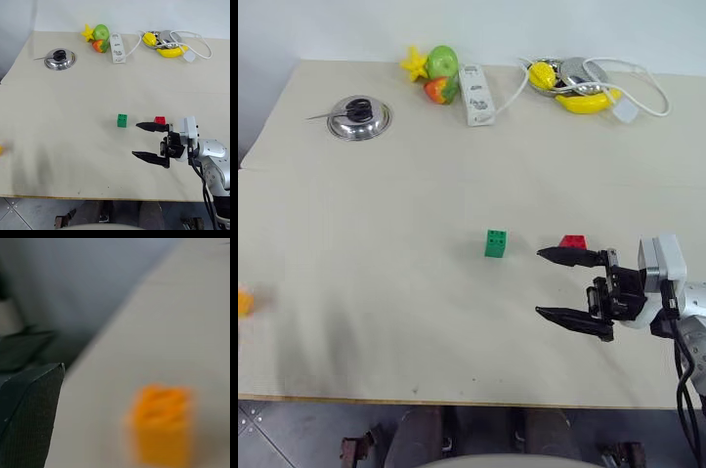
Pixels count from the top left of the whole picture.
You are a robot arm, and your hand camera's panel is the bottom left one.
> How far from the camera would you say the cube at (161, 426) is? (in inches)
6.1 in.
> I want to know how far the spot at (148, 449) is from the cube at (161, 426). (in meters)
0.018 m
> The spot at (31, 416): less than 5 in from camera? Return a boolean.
True
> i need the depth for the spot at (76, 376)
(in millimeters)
Close to 258 mm.
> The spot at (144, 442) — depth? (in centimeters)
Depth: 16.2 cm.
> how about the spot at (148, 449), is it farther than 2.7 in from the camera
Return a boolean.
True
